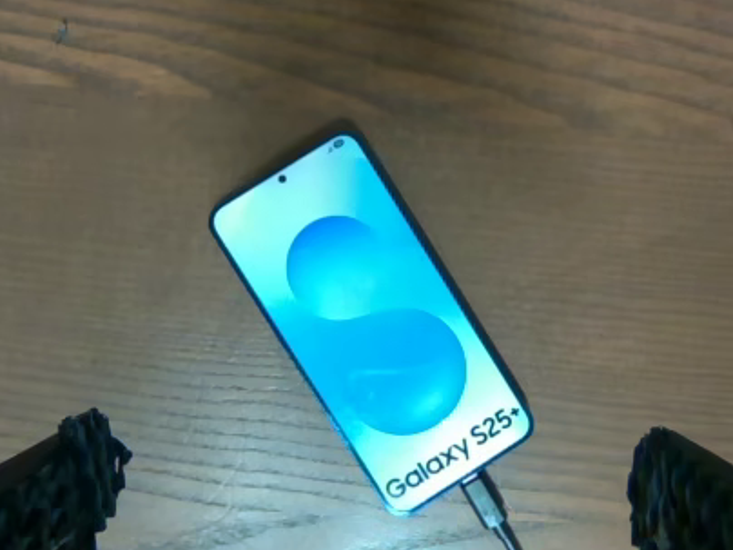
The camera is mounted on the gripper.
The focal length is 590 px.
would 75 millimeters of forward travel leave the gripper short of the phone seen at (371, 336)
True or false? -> True.
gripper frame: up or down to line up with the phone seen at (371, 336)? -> Down.
